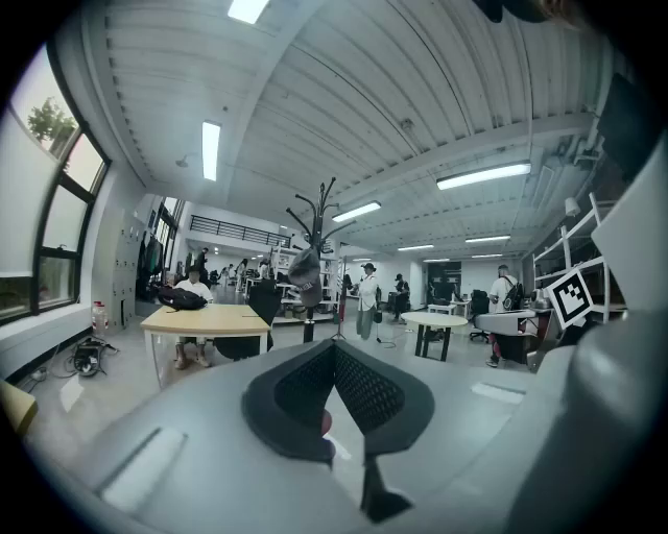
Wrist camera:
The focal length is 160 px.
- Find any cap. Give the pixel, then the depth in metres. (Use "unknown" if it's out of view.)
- (305, 269), 0.72 m
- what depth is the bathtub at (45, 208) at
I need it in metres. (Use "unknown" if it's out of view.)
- unknown
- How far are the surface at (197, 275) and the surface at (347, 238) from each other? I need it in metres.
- 4.15 m
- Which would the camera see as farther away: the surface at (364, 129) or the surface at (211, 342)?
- the surface at (211, 342)
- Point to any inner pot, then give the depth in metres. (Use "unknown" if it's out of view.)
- unknown
